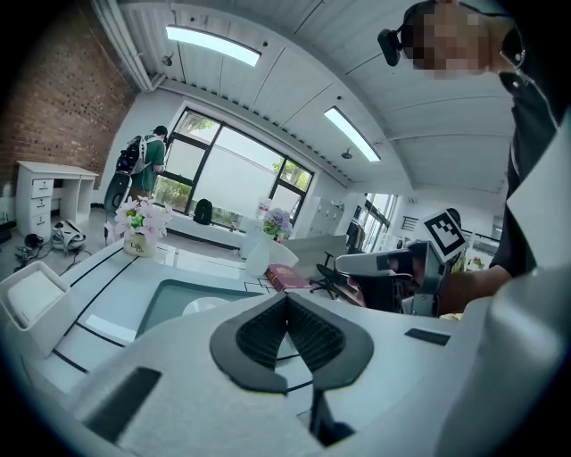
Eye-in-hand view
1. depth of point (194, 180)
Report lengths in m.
2.441 m
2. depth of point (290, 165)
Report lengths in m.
3.315 m
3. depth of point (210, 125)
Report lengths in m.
2.336 m
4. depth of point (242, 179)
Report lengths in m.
2.894 m
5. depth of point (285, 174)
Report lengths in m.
3.309 m
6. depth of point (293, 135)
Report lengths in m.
2.735 m
